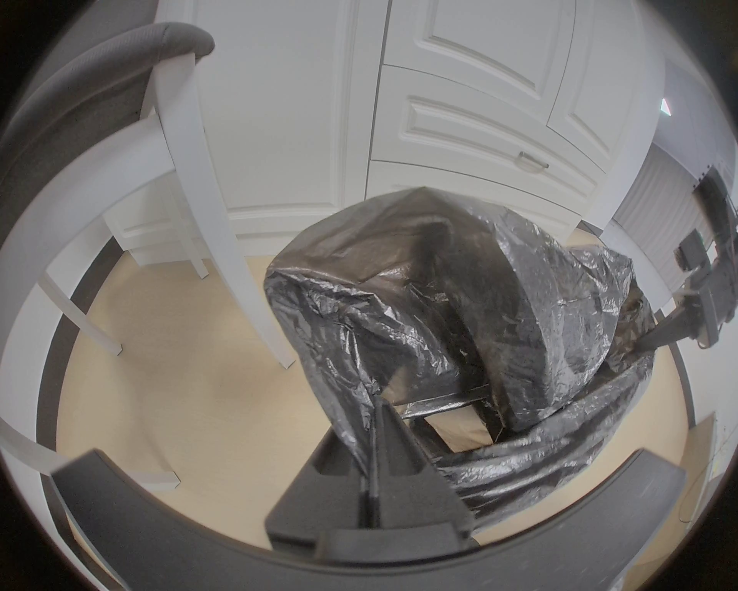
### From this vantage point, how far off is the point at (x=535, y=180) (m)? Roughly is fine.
0.38 m

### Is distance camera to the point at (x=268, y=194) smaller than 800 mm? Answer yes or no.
yes

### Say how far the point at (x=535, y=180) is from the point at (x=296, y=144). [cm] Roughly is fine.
58 cm

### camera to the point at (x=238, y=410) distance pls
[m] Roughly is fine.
0.29 m

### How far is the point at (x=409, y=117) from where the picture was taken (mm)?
288 mm

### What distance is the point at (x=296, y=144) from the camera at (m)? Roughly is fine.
0.31 m

